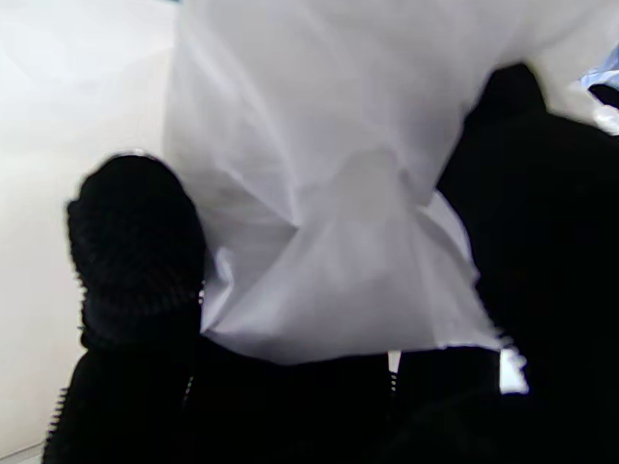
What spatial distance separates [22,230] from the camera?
45.1 centimetres

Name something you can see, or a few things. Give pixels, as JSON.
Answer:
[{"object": "white glove", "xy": [322, 183]}]

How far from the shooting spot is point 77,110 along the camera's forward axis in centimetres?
45.9

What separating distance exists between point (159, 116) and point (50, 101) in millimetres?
118

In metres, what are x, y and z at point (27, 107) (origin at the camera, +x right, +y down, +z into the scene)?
(-0.294, -0.130, 0.428)

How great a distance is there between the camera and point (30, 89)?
0.43 meters

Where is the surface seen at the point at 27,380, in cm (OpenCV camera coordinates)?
(-33.1, 17.5, 48.8)

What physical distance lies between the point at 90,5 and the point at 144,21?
0.193 ft

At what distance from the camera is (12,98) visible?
418mm

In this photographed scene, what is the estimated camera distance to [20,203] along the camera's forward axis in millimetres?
445

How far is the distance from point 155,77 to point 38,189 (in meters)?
0.19

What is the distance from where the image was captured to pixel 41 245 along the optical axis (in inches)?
18.36

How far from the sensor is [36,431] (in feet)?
1.67

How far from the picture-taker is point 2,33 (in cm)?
40.0

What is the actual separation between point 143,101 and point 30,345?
318mm
